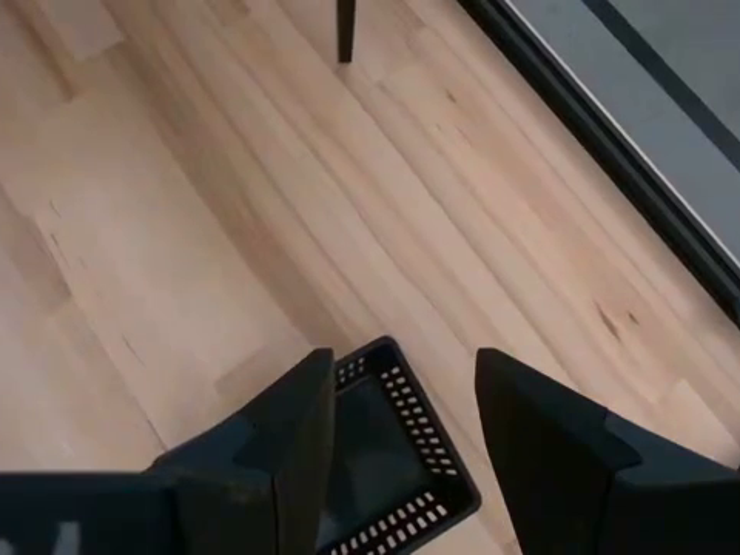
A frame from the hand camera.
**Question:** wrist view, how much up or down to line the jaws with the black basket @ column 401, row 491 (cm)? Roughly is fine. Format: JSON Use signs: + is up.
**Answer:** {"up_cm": -19}

